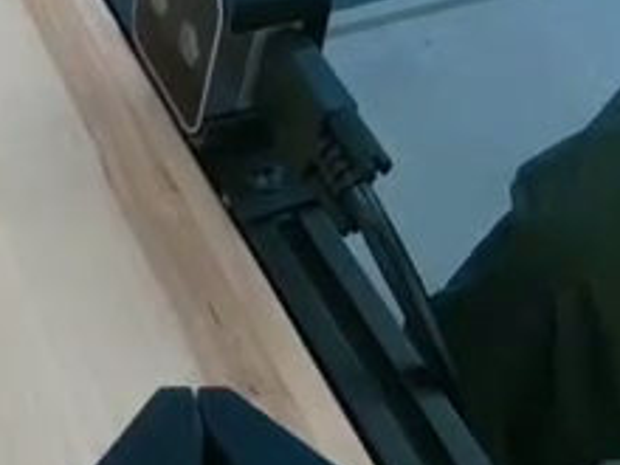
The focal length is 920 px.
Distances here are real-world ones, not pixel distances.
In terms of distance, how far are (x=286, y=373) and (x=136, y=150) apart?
0.233ft

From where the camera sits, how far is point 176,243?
21.0 cm

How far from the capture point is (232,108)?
20.7 cm

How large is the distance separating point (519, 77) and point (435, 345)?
4.319 ft

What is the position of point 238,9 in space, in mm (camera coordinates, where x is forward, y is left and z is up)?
(185, 15, 44)

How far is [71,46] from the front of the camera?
0.810 ft

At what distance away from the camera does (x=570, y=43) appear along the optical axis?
152.1cm

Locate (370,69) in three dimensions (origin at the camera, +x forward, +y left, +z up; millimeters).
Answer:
(1437, -81, 245)

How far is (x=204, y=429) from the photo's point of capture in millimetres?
91

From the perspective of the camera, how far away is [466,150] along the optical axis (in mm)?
1343

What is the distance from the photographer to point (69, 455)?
0.174m

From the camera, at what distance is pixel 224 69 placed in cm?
19.7

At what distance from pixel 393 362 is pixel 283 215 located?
4.3cm

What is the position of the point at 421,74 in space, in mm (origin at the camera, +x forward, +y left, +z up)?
(1443, -155, 234)

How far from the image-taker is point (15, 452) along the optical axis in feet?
0.567
